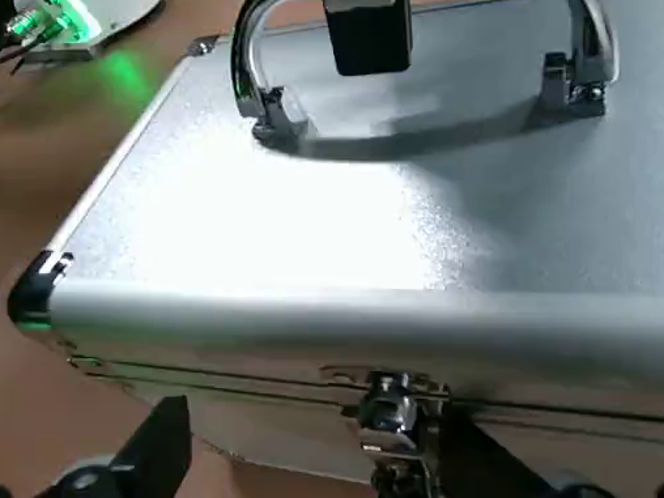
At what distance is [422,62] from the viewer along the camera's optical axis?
0.171 meters

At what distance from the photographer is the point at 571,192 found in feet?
0.386

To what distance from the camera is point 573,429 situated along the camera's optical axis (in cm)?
11.4

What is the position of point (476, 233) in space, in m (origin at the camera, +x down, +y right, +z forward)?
(-0.004, 0.034, 0.118)

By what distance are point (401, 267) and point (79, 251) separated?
104mm

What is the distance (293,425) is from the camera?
180 mm

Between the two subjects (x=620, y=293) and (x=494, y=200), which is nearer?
(x=620, y=293)

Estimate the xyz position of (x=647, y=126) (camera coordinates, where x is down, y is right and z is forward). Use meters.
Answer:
(-0.032, 0.081, 0.125)

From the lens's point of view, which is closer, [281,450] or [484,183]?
[484,183]

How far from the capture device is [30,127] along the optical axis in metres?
0.606

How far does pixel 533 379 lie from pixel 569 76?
3.27 inches

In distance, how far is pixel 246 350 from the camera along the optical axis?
0.132 meters

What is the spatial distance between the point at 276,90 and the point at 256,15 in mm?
28

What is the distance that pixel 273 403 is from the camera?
0.163 metres

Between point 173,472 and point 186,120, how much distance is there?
12.1cm

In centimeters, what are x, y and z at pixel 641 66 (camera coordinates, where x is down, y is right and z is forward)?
(-5.2, 8.9, 13.9)

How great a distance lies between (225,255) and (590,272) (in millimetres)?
91

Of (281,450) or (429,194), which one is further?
(281,450)

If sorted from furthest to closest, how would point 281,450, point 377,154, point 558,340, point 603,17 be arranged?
1. point 281,450
2. point 377,154
3. point 603,17
4. point 558,340

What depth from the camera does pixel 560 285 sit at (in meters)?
0.104

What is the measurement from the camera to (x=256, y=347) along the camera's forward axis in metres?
0.130

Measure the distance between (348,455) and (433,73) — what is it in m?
0.144

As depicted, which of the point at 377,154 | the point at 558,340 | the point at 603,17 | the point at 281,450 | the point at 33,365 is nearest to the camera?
the point at 558,340
